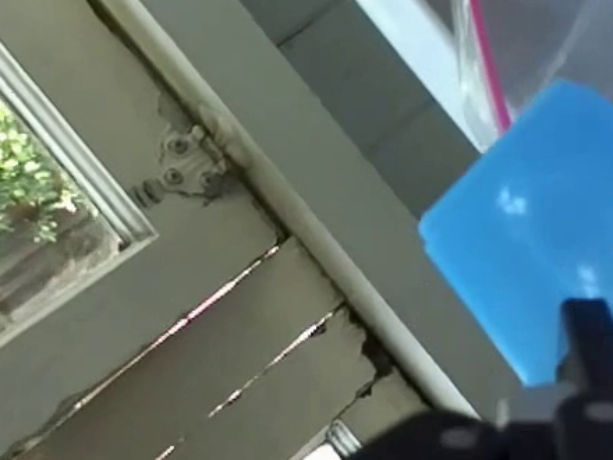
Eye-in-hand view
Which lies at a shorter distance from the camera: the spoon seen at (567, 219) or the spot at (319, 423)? spoon seen at (567, 219)
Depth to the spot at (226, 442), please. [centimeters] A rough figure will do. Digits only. 57
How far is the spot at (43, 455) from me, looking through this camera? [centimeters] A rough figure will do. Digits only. 55
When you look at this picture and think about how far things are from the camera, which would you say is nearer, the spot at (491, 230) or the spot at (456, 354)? spot at (491, 230)
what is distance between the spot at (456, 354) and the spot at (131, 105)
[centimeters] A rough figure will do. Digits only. 23
